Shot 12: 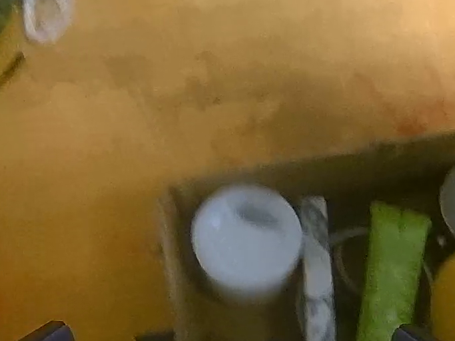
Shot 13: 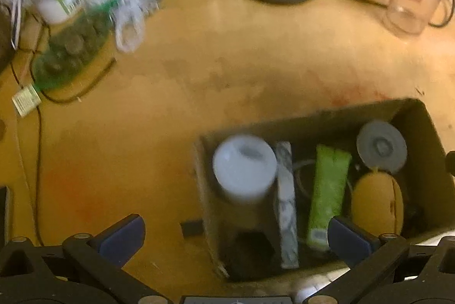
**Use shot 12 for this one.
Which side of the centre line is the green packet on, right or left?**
right

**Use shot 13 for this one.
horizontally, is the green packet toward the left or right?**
right

